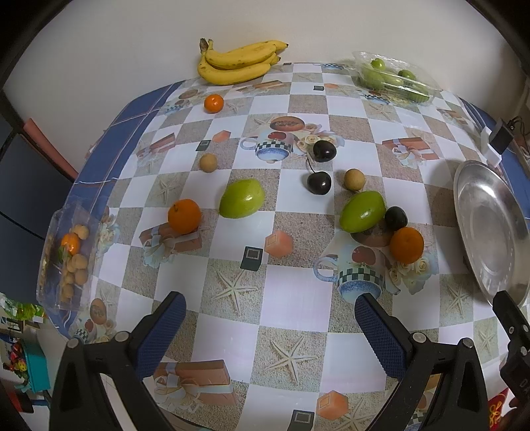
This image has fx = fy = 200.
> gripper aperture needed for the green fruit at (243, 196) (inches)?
Roughly 1.9 inches
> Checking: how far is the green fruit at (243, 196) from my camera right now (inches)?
Roughly 8.0 inches
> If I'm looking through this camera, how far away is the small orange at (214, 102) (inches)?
Roughly 11.7 inches
